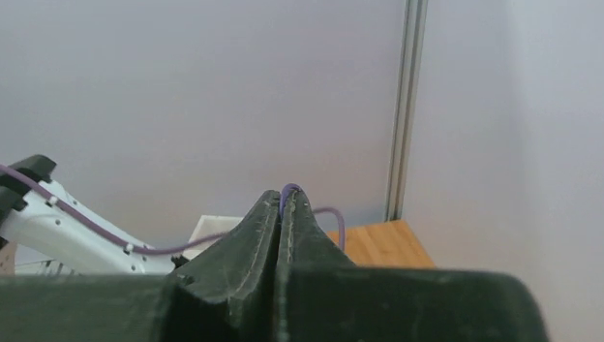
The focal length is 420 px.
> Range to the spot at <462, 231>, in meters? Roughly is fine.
Roughly 0.77 meters from the viewpoint.
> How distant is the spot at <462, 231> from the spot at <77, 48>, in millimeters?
760 millimeters or so.
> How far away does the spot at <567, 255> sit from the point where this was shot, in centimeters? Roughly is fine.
Roughly 53 centimeters.
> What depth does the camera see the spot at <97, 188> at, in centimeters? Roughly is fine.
The camera is 85 centimeters from the spot at <97, 188>.
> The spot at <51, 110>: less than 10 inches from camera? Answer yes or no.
No.
